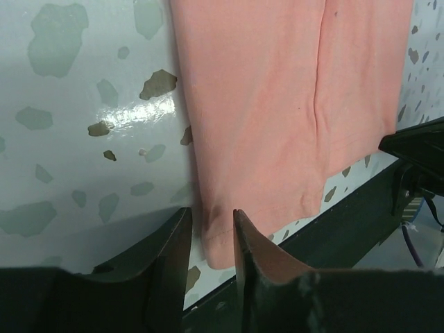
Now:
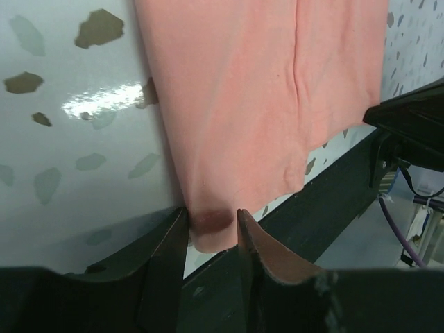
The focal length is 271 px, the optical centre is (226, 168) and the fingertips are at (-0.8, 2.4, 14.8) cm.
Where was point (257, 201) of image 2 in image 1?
[274, 223]
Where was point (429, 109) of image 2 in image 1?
[442, 141]
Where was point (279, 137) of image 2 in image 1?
[298, 164]
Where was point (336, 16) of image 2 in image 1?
[358, 54]
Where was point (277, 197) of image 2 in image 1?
[294, 220]
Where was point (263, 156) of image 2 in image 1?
[281, 181]
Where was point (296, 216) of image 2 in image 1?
[315, 241]
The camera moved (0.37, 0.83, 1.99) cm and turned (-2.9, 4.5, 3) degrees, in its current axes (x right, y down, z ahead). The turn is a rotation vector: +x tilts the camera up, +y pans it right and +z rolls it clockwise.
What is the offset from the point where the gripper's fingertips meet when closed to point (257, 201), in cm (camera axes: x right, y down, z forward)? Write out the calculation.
Match in image 1: (274, 223)
Lens distortion: small
Corrected for the turn = (274, 223) rotated by (2.9, -4.5, -3) degrees = (254, 206)
Shift in y = 206 - 201 = 5 px, too small to triangulate
Depth by eye ≈ 18.2 cm
Right of the camera = (x - centre x) × depth / focal length = (257 - 226) × 18.2 / 271 = 2.1 cm
Down from the camera = (y - centre y) × depth / focal length = (201 - 168) × 18.2 / 271 = 2.2 cm
From the fingertips = (right, down, depth) - fingertips = (2.1, 2.2, 18.2) - (-0.8, 2.4, 14.8) = (2.9, -0.2, 3.4) cm
Between the fingers? no
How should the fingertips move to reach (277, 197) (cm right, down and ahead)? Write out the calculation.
Match in image 1: (294, 220)
Lens distortion: small
Corrected for the turn = (294, 220) rotated by (2.9, -4.5, -3) degrees = (274, 202)
Shift in y = 202 - 197 = 5 px, too small to triangulate
Depth by eye ≈ 19.7 cm
Right of the camera = (x - centre x) × depth / focal length = (277 - 226) × 19.7 / 271 = 3.7 cm
Down from the camera = (y - centre y) × depth / focal length = (197 - 168) × 19.7 / 271 = 2.1 cm
From the fingertips = (right, down, depth) - fingertips = (3.7, 2.1, 19.7) - (-0.8, 2.4, 14.8) = (4.5, -0.3, 4.9) cm
Between the fingers? no
